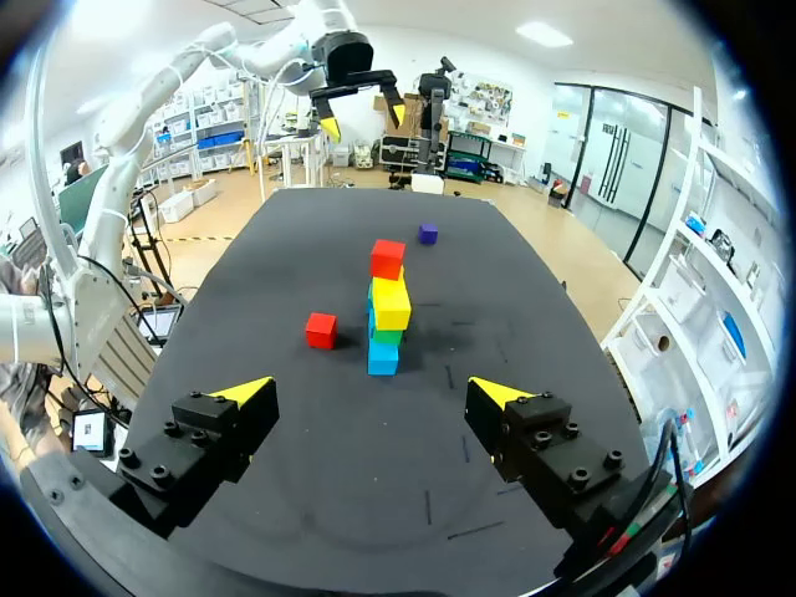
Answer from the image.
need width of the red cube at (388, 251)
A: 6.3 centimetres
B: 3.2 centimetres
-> B: 3.2 centimetres
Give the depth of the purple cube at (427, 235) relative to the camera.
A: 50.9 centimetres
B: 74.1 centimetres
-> A: 50.9 centimetres
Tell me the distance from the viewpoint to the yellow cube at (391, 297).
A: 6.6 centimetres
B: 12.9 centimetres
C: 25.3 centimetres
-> C: 25.3 centimetres
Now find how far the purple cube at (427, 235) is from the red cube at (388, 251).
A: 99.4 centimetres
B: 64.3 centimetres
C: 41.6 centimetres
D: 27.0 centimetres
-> D: 27.0 centimetres
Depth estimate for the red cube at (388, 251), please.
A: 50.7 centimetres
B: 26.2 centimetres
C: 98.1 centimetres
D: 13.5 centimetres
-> B: 26.2 centimetres
